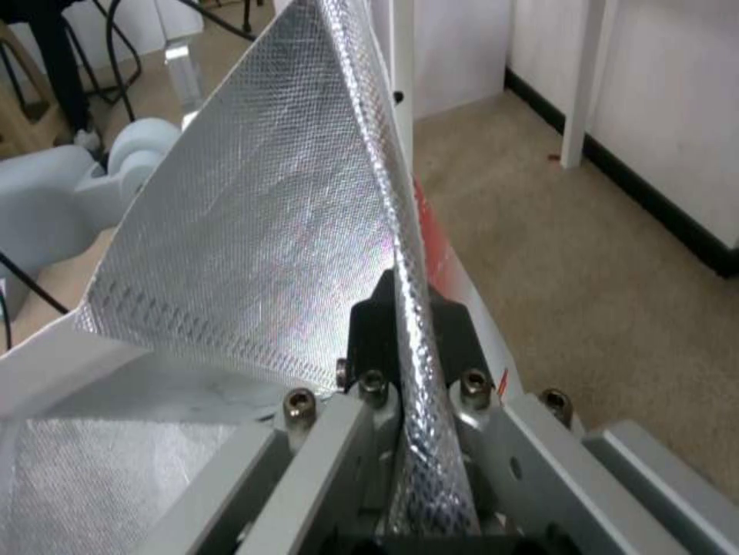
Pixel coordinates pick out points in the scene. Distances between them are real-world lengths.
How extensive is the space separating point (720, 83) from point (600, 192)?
1.040ft

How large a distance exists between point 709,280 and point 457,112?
0.86 m

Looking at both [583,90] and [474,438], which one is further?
[583,90]

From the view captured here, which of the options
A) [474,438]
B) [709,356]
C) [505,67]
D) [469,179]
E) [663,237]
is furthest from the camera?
[505,67]

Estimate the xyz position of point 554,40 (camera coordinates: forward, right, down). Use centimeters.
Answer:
(119.5, 58.6, -57.0)

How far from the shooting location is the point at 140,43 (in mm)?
2160

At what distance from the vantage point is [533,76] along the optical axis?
4.388ft

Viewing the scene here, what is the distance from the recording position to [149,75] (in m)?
2.01

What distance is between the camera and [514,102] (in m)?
1.38

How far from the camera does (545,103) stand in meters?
1.30

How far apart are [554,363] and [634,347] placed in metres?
0.17

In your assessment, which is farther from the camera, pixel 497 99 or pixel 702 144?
pixel 497 99

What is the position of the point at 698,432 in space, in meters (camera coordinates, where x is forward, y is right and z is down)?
(0.649, 0.571, 0.205)

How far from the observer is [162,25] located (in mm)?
2168

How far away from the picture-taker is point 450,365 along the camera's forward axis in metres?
0.10

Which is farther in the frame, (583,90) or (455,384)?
(583,90)

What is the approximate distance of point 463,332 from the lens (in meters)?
0.11

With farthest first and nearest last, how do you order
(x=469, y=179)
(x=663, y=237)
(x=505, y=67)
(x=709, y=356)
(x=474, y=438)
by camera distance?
1. (x=505, y=67)
2. (x=469, y=179)
3. (x=663, y=237)
4. (x=709, y=356)
5. (x=474, y=438)

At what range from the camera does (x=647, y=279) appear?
33.67 inches

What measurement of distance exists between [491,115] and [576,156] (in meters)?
0.35

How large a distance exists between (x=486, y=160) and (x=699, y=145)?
20.79 inches

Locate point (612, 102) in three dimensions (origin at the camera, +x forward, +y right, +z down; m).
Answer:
(1.020, 0.659, -0.360)

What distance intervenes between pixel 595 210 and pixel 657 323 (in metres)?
0.30
